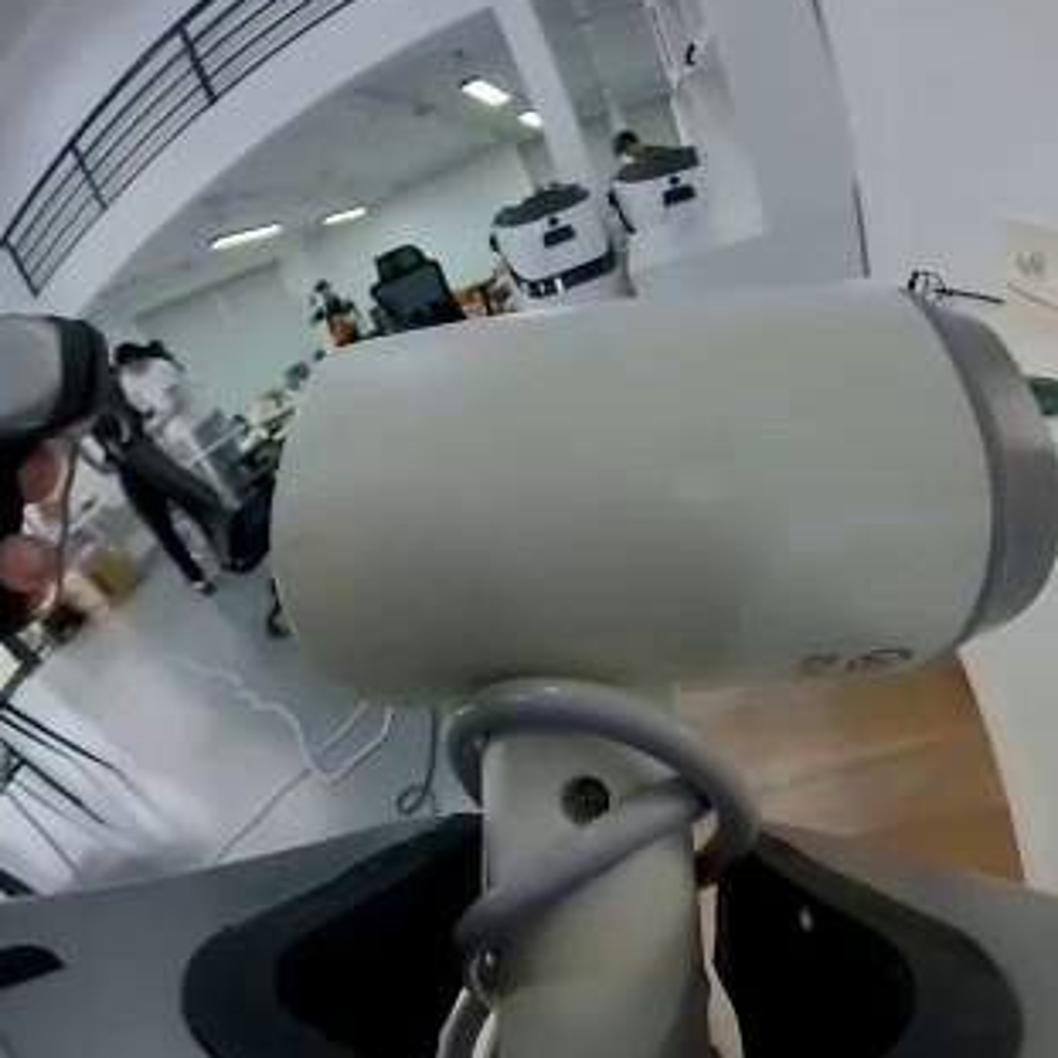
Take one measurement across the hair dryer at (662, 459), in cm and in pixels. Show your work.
Actual size ≈ 6.1 cm
Edges: (651, 305), (680, 685)
Apparent size = √((680 - 651)² + (685 - 305)²) = 381 px
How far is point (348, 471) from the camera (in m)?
0.074
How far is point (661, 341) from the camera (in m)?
0.074
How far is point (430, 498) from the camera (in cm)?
7.2
